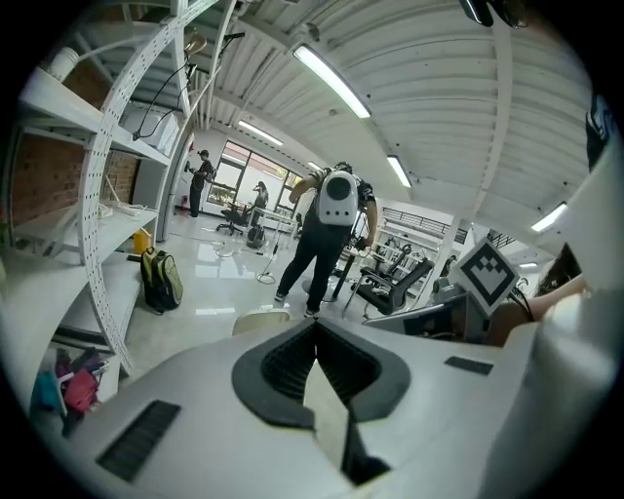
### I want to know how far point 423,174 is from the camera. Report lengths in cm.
259.7 centimetres

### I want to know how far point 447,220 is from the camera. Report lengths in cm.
344.4 centimetres

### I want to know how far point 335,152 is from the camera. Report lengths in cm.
337.5 centimetres

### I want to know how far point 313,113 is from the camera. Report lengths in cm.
220.1 centimetres

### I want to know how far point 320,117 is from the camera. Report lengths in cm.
225.5 centimetres

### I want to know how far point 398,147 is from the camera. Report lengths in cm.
222.6 centimetres

